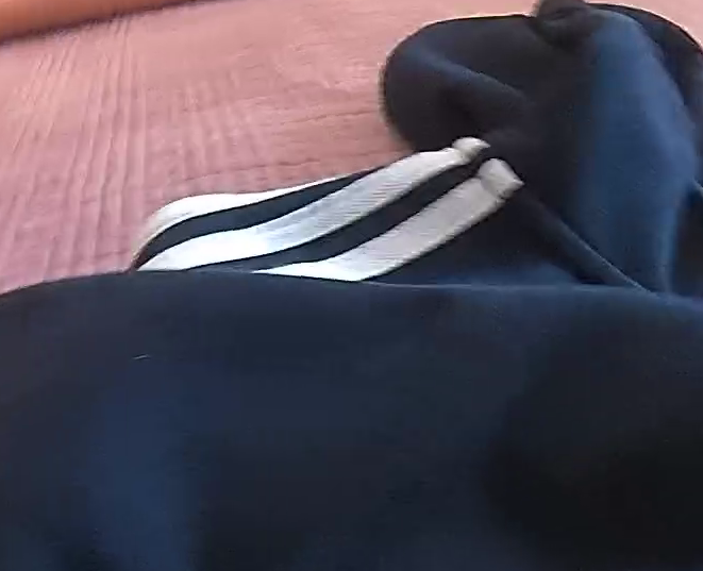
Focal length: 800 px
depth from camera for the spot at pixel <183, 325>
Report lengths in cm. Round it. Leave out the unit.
16
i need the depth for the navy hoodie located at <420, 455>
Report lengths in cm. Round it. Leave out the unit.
14
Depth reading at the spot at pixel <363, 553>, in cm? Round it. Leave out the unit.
14
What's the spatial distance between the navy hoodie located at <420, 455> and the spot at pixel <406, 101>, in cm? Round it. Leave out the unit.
27
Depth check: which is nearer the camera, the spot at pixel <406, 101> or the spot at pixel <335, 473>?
spot at pixel <335, 473>
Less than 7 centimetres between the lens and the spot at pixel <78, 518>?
No
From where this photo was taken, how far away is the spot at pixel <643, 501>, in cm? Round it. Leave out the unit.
14
